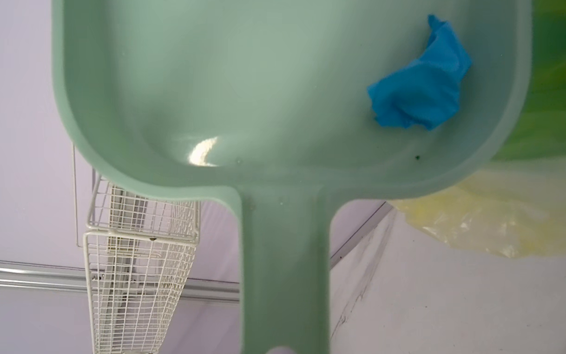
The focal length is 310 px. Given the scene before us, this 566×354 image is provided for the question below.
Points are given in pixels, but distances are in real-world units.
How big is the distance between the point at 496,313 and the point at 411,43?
32.7 centimetres

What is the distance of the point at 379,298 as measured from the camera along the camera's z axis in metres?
0.489

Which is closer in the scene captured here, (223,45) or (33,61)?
(223,45)

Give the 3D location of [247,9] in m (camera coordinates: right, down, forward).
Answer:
(-0.016, -0.063, 0.135)

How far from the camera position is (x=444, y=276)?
0.406m

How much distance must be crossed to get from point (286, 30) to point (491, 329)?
0.365 meters

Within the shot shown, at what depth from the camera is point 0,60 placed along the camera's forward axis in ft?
0.915

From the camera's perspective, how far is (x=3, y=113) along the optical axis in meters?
0.312

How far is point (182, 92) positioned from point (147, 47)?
0.021 metres

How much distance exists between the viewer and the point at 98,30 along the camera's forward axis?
111 millimetres

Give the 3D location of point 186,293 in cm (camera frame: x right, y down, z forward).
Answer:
(-19.8, 22.0, 59.4)

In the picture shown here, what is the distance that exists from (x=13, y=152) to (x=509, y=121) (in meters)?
0.459

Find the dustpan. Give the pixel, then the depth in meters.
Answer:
(266, 56), 0.135 meters

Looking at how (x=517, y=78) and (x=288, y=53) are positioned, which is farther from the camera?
(x=288, y=53)

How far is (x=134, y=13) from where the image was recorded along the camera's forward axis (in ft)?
0.412

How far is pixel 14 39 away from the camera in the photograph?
10.69 inches

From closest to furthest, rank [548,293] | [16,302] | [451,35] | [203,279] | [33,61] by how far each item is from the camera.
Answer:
1. [451,35]
2. [33,61]
3. [548,293]
4. [16,302]
5. [203,279]

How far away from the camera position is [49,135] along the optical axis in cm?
33.9
